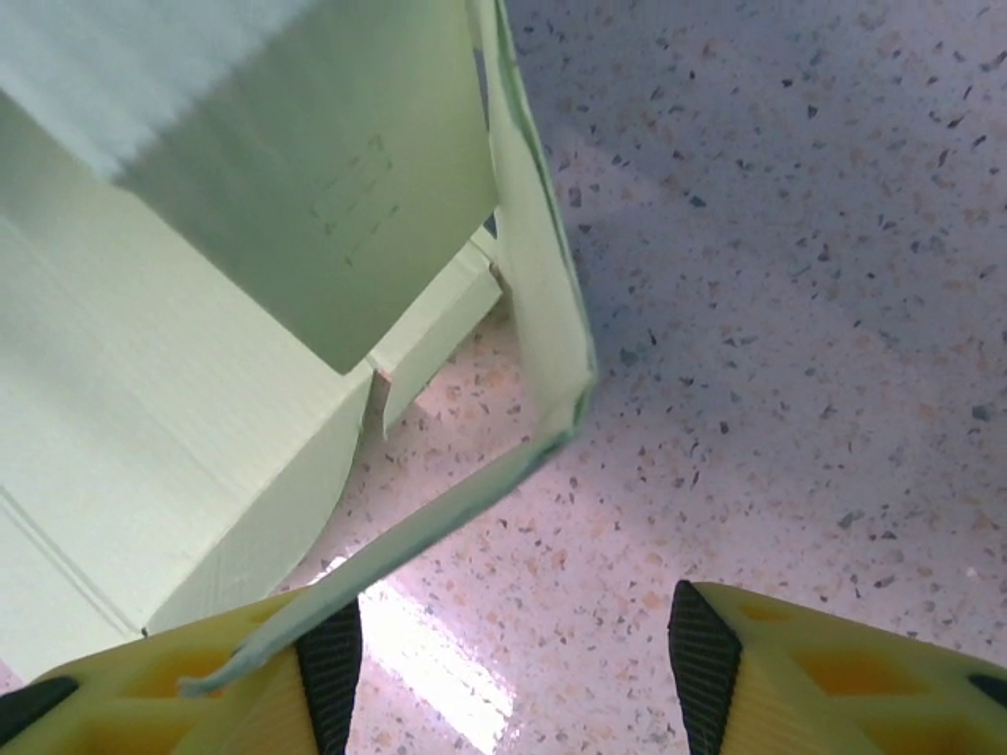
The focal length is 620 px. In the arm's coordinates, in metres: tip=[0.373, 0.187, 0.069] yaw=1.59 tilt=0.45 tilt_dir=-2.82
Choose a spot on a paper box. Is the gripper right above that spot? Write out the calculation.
Paper box: at (172, 411)
Spot straight below the gripper: (548, 517)
Offset right in the picture ≈ -0.103 m
Offset up in the picture ≈ 0.026 m
Picture right, in the arm's axes = (cos(yaw), sin(yaw)) = (cos(1.59), sin(1.59)) = (-0.019, 1.000)
Picture up, in the arm's axes = (-sin(yaw), cos(yaw)) = (-1.000, -0.019)
Move = offset right × picture right + offset up × picture up = -0.103 × (-0.019, 1.000) + 0.026 × (-1.000, -0.019) = (-0.024, -0.103) m
Goal = tip + move = (0.373, 0.187) + (-0.024, -0.103) = (0.349, 0.084) m
Length of the move = √((-0.024)² + (-0.103)²) = 0.106 m
Lined up (within 0.02 m)? 0.106 ≥ 0.02, so no
